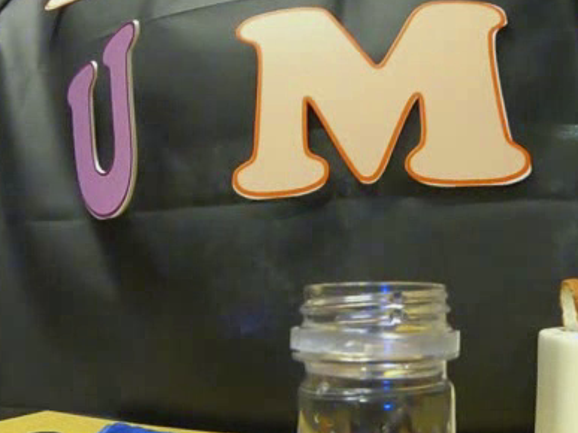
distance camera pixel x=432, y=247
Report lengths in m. It's roughly 0.487 m from the lens.
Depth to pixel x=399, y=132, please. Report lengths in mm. Roughly 513 mm.
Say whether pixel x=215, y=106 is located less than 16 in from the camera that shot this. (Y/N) N
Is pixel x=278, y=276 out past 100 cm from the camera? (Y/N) N
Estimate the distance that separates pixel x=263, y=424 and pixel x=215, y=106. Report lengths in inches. They're about 18.8 in apart.
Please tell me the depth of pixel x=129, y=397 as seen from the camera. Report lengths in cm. Looks like 58.8 cm.
